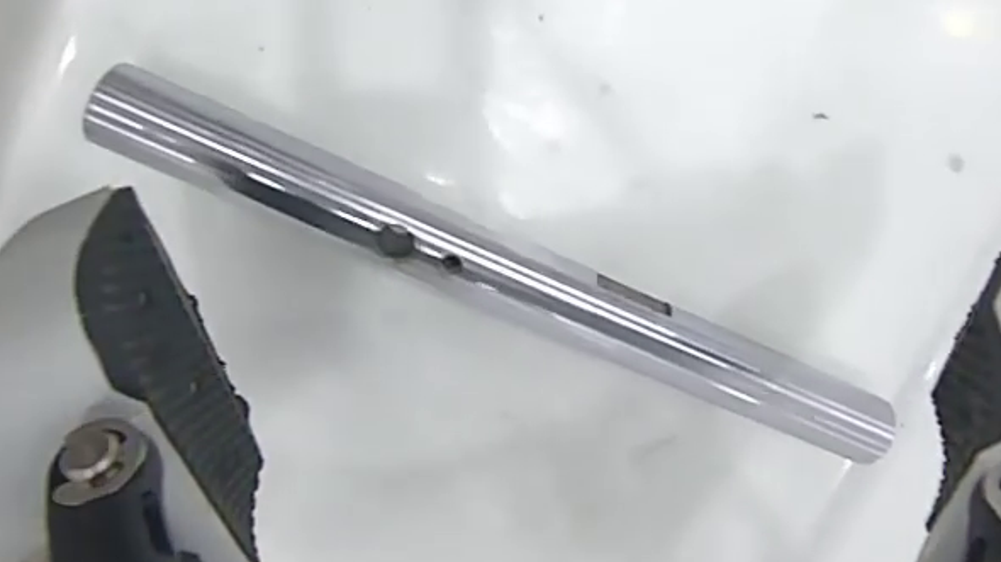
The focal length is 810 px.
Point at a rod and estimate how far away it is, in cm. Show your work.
Position in the image: (484, 279)
Opposite edges: (90, 94), (895, 437)
Apparent size = √((895 − 90)² + (437 − 94)²) = 875 px
Physical size ≈ 16.8 cm
Distance from the camera = focal length × physical size ÷ apparent size = 810 × 16.8 ÷ 875 = 15.6 cm
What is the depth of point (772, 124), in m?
0.151
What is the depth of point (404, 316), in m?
0.149
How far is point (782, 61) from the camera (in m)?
0.149
